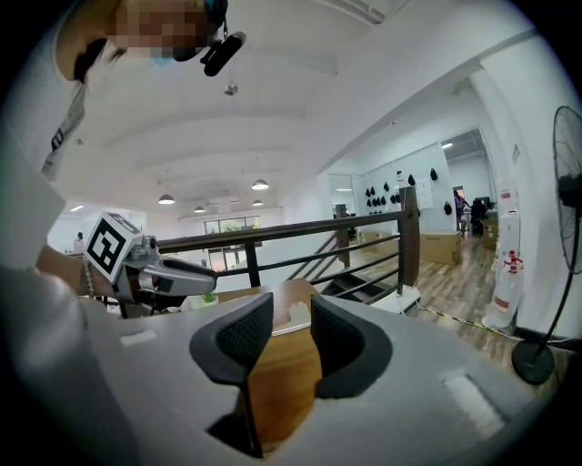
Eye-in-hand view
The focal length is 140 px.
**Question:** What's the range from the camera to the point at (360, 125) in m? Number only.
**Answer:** 1.52

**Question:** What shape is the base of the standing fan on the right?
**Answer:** The fan's base is a round, flat disc.

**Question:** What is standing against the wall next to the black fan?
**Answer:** A fire extinguisher

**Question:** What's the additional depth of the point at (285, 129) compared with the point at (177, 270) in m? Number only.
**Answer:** 3.04

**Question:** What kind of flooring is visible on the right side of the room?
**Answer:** Wood-look planks

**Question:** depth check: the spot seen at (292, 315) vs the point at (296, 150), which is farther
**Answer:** point at (296, 150)

